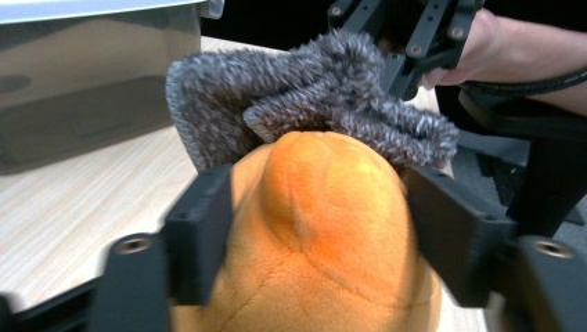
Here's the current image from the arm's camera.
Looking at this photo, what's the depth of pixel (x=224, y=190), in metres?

0.085 m

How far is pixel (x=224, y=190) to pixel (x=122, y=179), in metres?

0.212 m

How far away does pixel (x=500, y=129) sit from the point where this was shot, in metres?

0.298 m

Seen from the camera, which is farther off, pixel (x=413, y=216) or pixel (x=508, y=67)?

pixel (x=508, y=67)

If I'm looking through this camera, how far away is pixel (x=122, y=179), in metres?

0.255 m

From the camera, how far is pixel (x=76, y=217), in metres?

0.223 m

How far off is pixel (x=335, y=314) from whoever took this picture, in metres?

0.072 m

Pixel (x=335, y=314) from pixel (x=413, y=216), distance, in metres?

0.037 m

